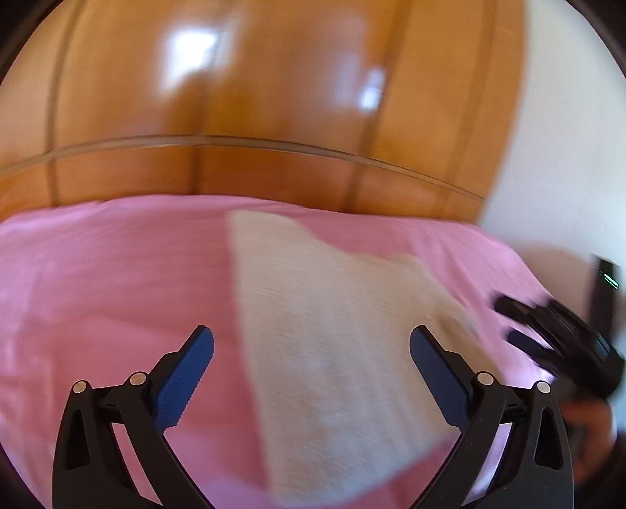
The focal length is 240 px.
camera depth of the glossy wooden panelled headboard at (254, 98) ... 391 mm
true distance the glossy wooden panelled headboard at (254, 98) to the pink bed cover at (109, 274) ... 399 mm
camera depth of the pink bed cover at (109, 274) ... 229 mm
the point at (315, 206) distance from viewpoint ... 588 mm
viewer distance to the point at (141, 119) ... 329 mm
